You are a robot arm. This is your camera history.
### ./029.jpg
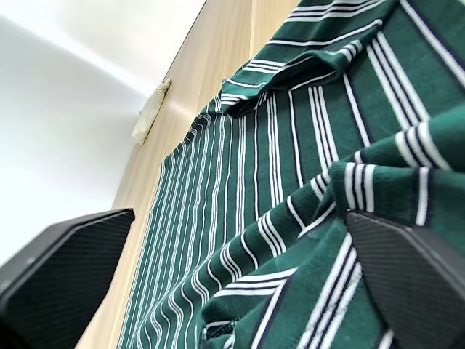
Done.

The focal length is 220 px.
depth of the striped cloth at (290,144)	0.152 meters
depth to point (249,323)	0.087 meters
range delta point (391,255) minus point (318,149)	-0.070 meters
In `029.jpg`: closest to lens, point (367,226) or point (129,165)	point (367,226)
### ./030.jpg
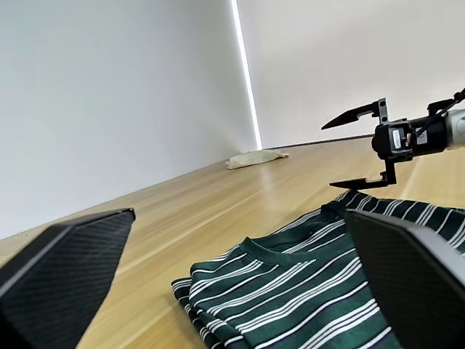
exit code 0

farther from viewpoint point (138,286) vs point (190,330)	point (138,286)
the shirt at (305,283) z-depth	0.208 meters
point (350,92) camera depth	0.821 meters
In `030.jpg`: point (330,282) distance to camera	0.202 meters
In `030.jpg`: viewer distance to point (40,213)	0.550 meters
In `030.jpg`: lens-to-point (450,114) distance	0.260 meters
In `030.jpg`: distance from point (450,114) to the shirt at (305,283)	0.268 meters
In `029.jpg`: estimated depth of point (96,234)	0.069 meters
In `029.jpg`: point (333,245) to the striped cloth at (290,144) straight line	0.089 meters
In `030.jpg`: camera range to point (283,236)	0.296 meters
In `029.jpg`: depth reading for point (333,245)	0.079 meters
